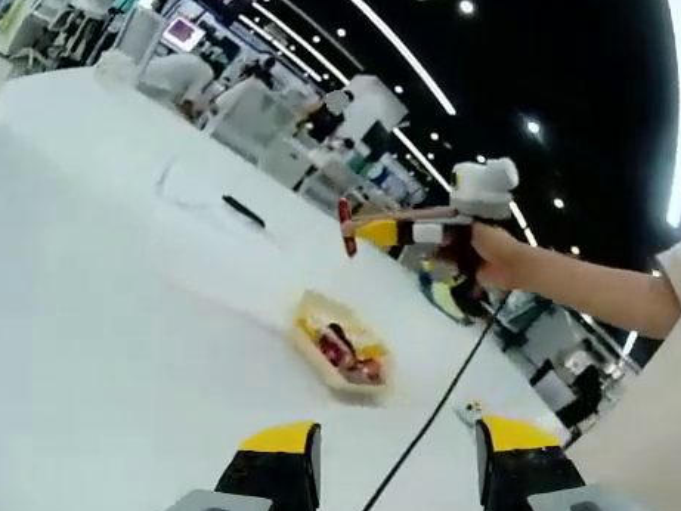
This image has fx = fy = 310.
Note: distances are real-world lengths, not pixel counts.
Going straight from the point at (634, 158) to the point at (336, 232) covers 307.7 centimetres.
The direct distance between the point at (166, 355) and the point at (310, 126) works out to 415.4 centimetres.
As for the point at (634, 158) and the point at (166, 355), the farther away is the point at (634, 158).
